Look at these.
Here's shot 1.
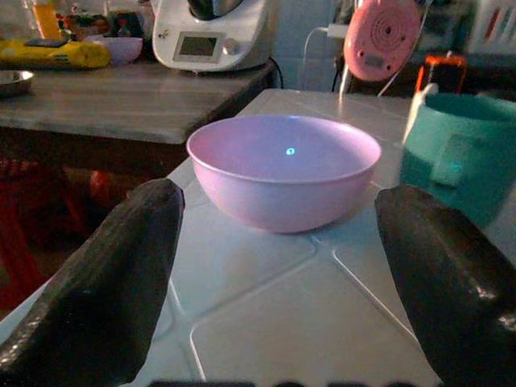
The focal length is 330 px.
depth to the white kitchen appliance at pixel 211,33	81.2 cm
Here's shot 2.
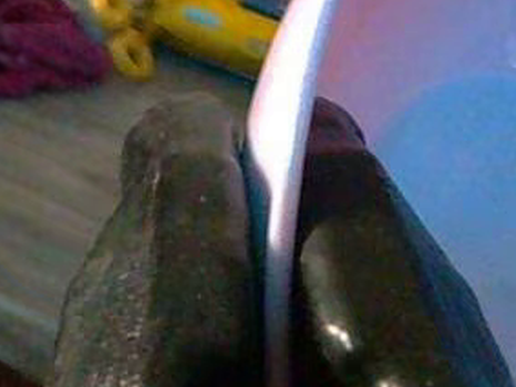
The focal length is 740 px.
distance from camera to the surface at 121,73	49.1 cm
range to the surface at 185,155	7.1 cm
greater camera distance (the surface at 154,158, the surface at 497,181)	The surface at 497,181
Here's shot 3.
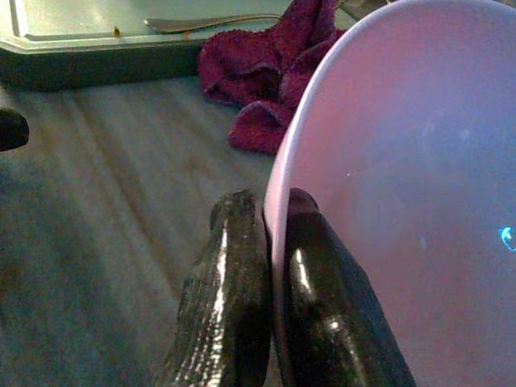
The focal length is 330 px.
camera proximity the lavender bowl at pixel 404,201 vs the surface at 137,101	The lavender bowl at pixel 404,201
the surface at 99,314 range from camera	11.7 cm
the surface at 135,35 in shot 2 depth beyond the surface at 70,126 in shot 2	11.1 cm
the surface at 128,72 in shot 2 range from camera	49.2 cm
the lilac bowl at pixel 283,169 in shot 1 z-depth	30.3 cm
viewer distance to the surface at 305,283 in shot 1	19.3 cm
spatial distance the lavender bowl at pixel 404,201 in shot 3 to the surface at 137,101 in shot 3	15.6 cm
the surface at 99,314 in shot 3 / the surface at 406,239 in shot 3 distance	12.4 cm
